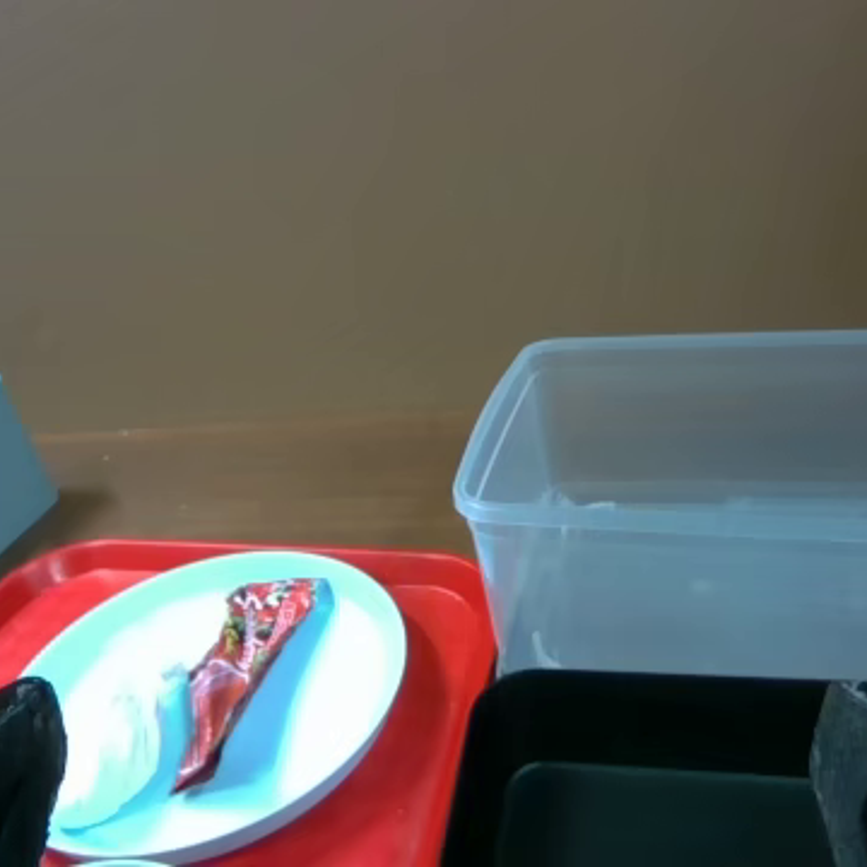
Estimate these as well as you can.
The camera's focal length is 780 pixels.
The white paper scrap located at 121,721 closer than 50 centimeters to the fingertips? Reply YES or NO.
YES

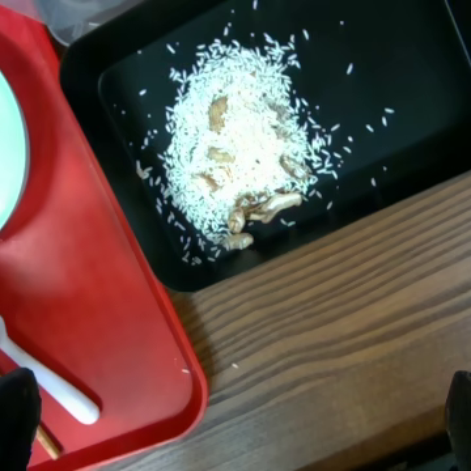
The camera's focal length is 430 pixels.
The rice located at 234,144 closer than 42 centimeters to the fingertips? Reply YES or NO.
YES

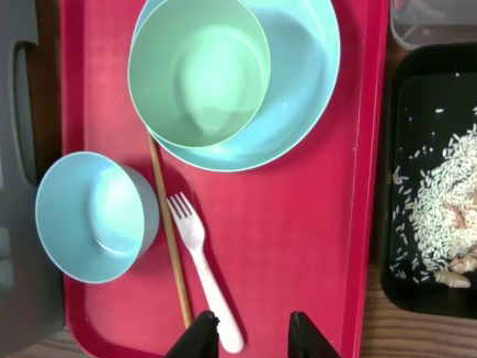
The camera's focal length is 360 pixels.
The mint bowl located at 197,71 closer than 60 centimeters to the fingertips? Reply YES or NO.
YES

